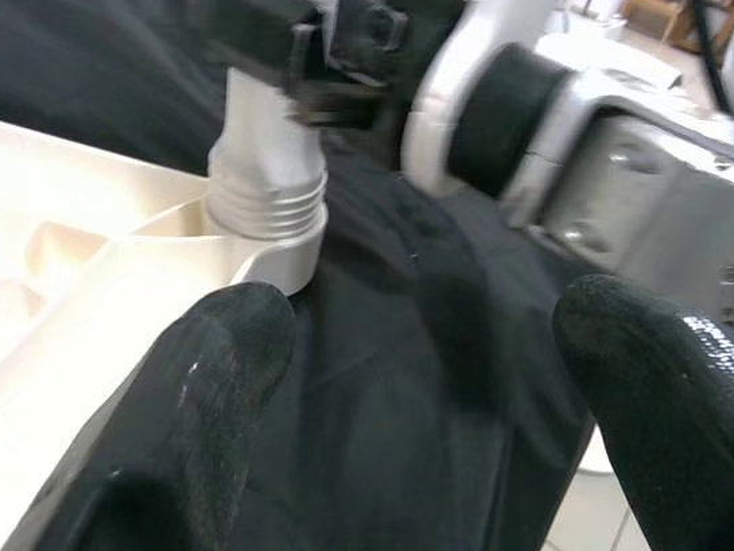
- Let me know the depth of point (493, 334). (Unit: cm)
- 31.6 cm.
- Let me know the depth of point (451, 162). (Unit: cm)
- 15.3 cm.
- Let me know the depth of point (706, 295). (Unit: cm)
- 13.5 cm.
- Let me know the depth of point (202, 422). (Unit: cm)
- 6.4 cm.
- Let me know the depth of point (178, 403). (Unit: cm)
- 6.2 cm.
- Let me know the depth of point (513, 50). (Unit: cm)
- 14.3 cm.
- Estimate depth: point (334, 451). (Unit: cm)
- 24.6 cm.
